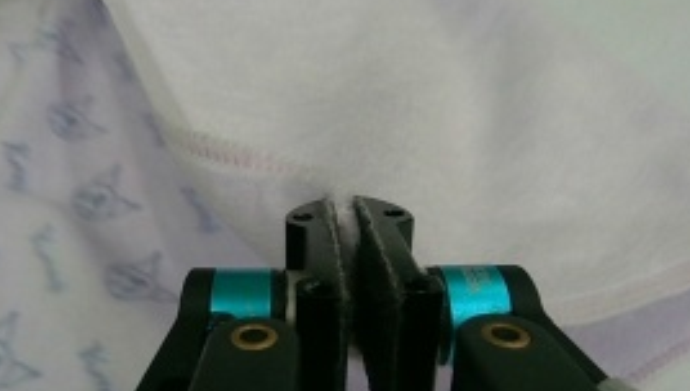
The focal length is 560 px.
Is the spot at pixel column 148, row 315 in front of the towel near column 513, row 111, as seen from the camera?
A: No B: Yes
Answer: B
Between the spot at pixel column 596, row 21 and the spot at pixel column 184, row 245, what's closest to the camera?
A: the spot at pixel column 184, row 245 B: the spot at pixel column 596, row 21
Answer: A
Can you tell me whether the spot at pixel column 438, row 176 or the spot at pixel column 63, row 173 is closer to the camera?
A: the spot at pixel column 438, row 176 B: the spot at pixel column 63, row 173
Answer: A
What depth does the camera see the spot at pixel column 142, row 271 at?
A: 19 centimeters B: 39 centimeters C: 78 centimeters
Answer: A
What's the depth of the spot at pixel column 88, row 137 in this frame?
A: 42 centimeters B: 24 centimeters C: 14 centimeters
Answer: B
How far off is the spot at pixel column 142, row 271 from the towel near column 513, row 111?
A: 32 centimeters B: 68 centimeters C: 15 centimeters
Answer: C
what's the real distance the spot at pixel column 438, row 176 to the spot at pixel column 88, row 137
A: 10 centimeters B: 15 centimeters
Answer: B
